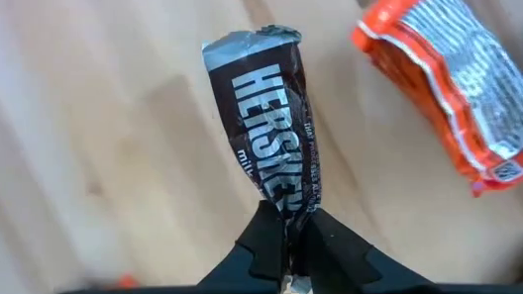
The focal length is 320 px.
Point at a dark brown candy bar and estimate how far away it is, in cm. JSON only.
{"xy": [252, 59], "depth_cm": 8.7}
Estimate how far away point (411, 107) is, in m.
0.131
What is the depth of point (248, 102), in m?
0.090
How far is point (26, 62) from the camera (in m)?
0.193
